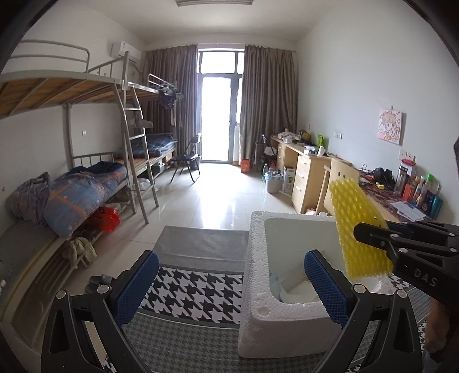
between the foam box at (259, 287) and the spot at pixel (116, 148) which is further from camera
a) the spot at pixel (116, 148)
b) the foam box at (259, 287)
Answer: a) the spot at pixel (116, 148)
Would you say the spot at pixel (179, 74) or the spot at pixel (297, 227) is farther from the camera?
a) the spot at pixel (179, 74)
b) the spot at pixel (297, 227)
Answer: a) the spot at pixel (179, 74)
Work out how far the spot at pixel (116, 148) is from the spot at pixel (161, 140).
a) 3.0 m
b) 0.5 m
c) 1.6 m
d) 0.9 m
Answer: d) 0.9 m
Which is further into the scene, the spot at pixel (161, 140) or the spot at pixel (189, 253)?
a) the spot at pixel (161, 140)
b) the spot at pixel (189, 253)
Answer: a) the spot at pixel (161, 140)
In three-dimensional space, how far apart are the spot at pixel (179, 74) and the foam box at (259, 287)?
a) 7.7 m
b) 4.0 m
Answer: b) 4.0 m
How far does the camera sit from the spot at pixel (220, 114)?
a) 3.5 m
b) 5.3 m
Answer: a) 3.5 m
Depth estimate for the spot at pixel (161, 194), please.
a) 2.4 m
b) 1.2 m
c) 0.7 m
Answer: a) 2.4 m
